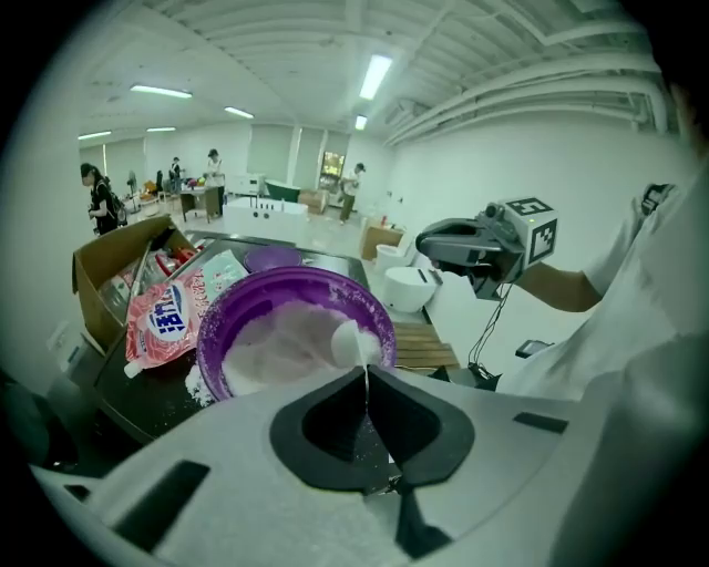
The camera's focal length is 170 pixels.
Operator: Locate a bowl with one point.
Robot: (238, 320)
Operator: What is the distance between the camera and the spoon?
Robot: 13.2 cm or so.
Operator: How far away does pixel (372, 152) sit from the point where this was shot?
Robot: It's roughly 412.9 cm from the lens.
